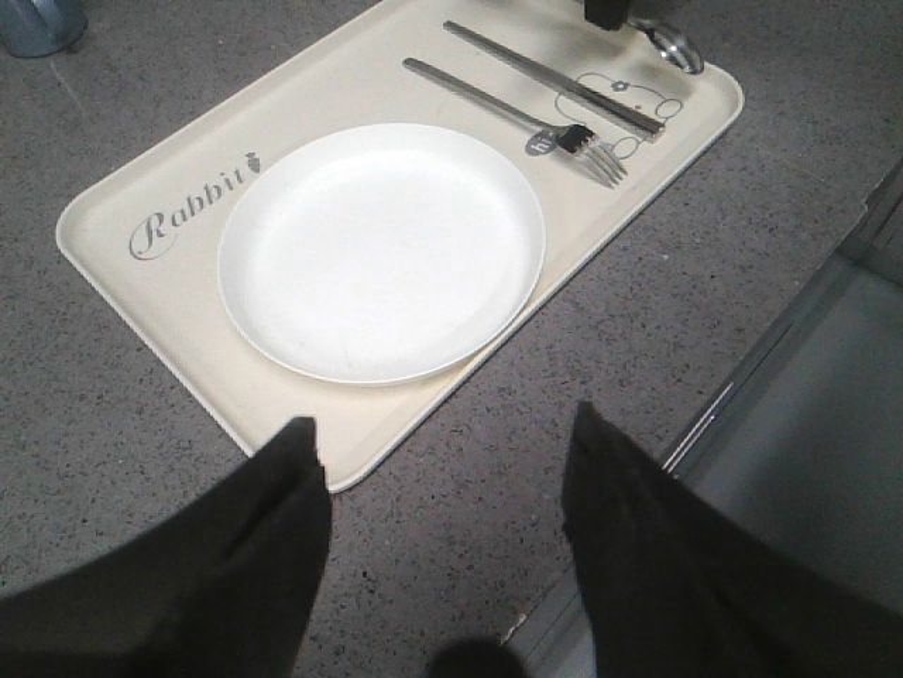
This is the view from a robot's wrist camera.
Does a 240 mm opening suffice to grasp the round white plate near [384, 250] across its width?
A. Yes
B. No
A
